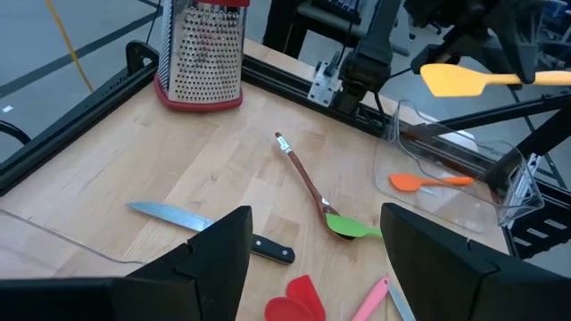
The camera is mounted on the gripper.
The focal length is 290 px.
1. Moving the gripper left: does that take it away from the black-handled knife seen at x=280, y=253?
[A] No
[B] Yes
A
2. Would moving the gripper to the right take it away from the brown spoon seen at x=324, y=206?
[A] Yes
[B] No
B
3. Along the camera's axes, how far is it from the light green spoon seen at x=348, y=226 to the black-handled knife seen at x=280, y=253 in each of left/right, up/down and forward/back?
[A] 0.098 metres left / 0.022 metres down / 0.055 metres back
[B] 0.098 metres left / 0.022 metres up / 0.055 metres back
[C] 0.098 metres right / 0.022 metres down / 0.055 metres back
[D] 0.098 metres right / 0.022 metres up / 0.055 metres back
A
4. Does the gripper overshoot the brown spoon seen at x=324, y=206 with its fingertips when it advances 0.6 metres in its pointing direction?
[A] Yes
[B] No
A
